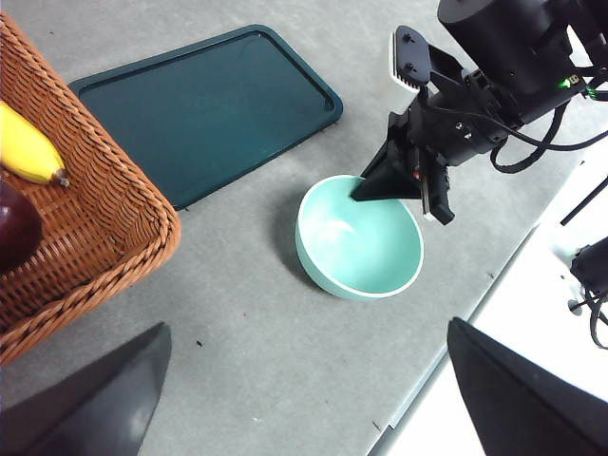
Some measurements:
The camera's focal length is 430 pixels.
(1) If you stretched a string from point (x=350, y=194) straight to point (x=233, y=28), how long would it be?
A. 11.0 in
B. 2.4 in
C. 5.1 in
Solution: A
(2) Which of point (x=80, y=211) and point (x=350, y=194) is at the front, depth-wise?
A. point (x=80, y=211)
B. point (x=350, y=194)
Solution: A
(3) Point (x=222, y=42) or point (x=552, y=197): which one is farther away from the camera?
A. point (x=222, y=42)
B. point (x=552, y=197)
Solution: B
